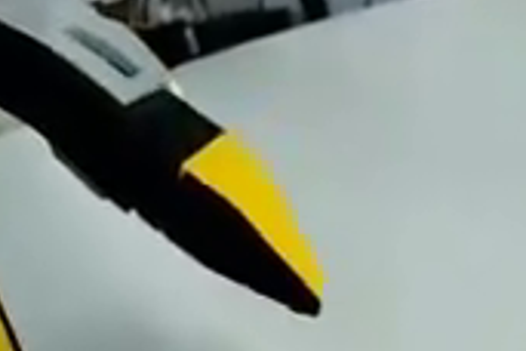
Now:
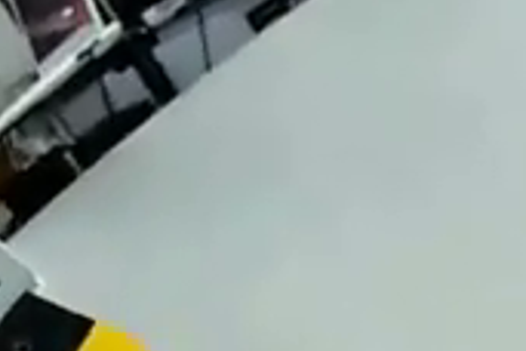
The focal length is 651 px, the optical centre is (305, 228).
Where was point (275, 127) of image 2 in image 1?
[425, 87]
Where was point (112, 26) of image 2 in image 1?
out of view
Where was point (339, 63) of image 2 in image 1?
[505, 52]
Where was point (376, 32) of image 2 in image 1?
out of view
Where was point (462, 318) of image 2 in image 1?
out of view
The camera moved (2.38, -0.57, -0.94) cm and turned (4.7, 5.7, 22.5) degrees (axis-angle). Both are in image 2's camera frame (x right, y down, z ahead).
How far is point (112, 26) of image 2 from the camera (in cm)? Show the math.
Match in image 1: out of view, so can't triangulate
Estimated depth ≈ 72.0 cm
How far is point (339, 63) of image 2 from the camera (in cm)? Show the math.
Match in image 1: (505, 52)
Lens distortion: too large to triangulate
Estimated depth ≈ 50.5 cm
